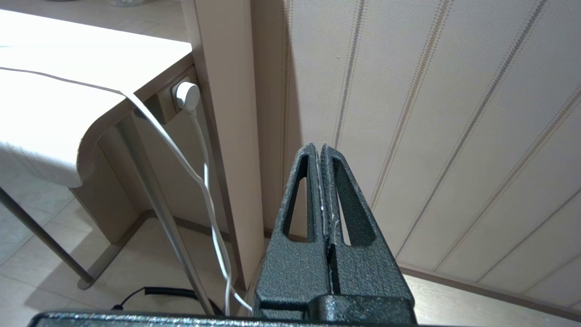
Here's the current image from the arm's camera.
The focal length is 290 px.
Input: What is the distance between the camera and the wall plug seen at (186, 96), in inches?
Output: 13.9
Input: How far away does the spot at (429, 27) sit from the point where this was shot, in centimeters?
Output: 43.0
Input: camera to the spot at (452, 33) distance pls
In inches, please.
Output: 16.8
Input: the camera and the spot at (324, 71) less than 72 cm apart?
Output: yes
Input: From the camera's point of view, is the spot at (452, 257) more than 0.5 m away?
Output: yes
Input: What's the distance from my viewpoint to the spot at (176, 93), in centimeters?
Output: 35.5
